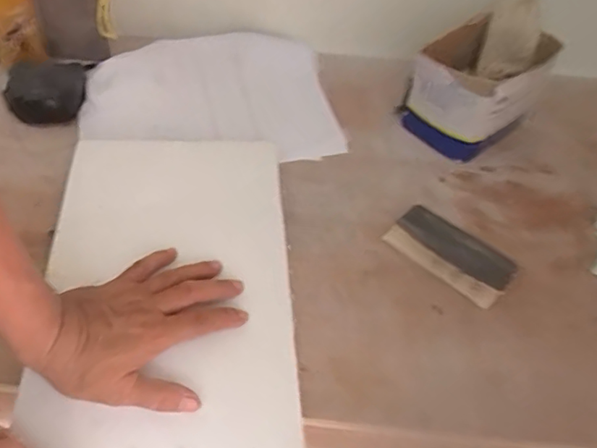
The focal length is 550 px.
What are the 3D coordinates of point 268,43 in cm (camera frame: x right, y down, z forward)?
(-3.9, -22.8, 69.9)

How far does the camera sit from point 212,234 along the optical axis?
0.506 m

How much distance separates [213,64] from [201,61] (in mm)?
16

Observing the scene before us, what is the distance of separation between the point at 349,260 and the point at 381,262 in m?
0.031

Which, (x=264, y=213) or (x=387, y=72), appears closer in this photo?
(x=264, y=213)

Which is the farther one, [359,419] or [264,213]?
[264,213]

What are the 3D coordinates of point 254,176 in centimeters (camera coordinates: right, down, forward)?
(-4.7, -5.0, 57.2)

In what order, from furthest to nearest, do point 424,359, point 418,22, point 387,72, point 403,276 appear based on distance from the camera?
point 387,72
point 418,22
point 403,276
point 424,359

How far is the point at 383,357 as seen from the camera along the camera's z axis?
46.5 cm

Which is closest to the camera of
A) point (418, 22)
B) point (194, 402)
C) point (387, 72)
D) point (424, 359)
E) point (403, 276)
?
point (194, 402)

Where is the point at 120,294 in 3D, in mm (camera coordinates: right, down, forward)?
(-141, 56, 421)

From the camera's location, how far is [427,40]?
58.3cm

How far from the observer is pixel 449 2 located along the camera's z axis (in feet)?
1.775

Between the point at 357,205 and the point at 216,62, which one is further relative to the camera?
the point at 216,62

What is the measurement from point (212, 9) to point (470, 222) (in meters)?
0.424

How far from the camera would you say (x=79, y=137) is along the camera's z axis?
0.578 meters

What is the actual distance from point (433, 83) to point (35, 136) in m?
0.444

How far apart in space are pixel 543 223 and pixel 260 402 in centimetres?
35.6

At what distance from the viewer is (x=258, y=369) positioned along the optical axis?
43.1cm

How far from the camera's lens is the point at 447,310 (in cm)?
50.8

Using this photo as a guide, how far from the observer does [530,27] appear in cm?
63.2

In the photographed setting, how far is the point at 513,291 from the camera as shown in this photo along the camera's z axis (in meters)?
0.523

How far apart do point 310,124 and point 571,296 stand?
12.56 inches
